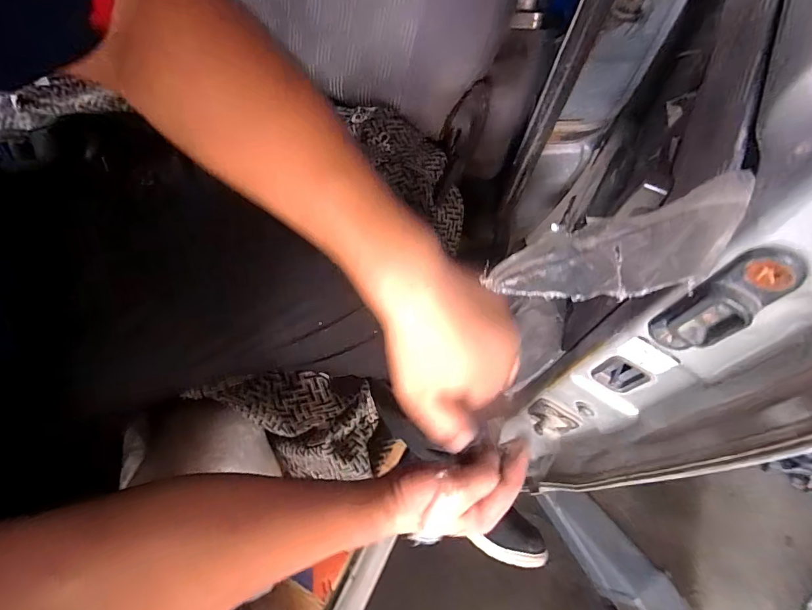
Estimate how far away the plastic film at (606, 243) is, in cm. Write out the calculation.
Endpoints: (482, 282), (753, 190)
Real size ≈ 12.7 cm
Size in the image = sqrt((753 - 482)^2 + (282 - 190)^2) = 286 px
Focal length ≈ 410 px
Distance = focal length * real size / size in the image = 410 * 12.7 / 286 = 18.2 cm
